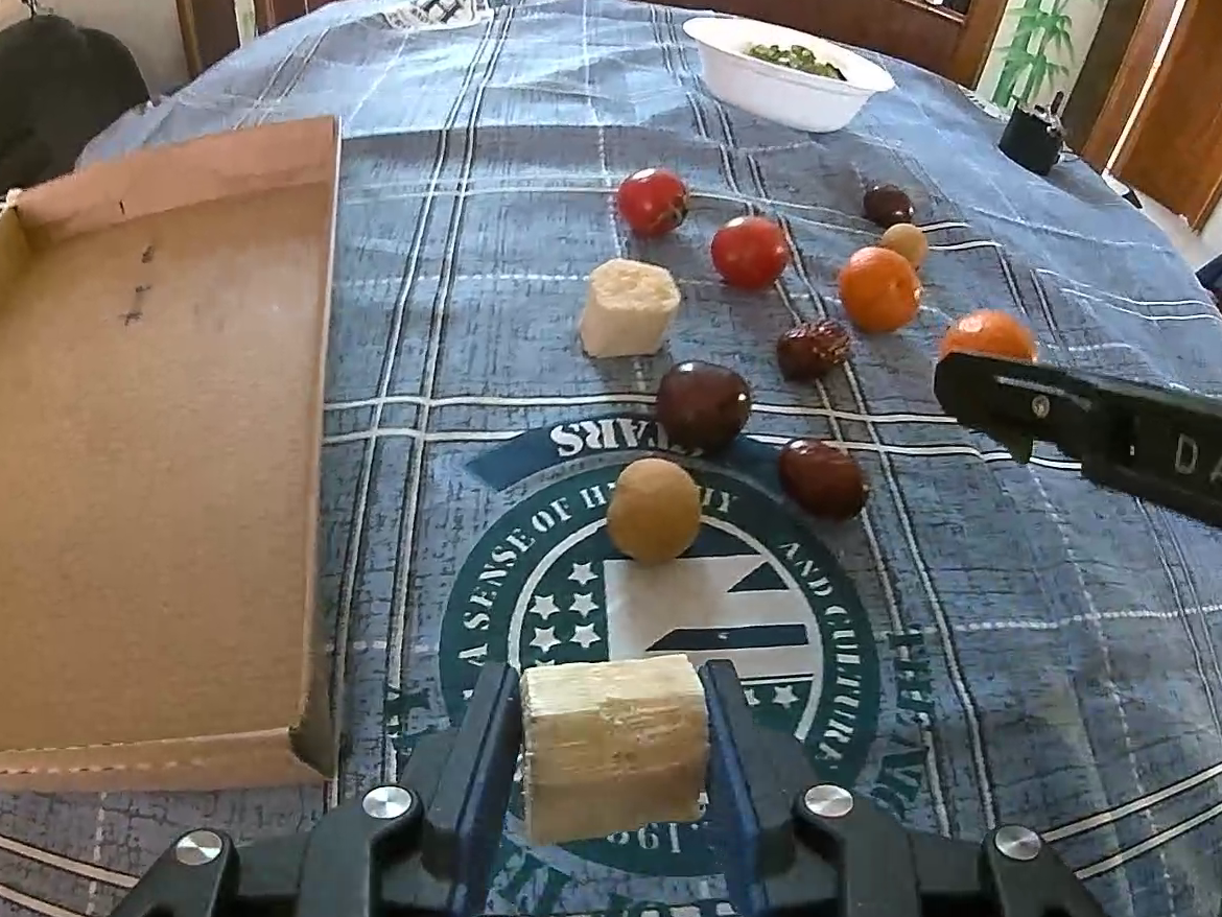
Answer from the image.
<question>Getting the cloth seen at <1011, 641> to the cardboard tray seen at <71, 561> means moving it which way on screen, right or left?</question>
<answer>Left</answer>
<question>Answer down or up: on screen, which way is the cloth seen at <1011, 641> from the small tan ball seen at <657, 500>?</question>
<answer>Down</answer>
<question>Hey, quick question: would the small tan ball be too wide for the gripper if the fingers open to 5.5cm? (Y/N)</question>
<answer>N</answer>
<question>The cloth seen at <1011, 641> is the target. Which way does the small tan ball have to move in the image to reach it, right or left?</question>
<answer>Right</answer>
